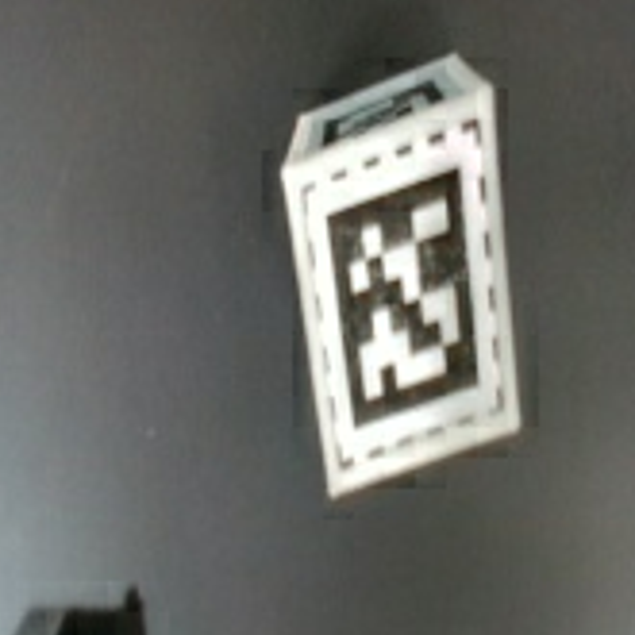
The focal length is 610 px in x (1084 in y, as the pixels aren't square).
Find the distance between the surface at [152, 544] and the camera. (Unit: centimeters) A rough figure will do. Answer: 13cm
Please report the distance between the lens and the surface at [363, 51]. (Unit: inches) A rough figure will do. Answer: 4in
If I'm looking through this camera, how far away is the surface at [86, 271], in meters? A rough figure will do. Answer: 0.12m
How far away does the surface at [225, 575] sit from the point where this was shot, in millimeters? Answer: 134mm
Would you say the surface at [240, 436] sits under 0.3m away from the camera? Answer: Yes
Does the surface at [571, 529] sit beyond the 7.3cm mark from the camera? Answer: Yes
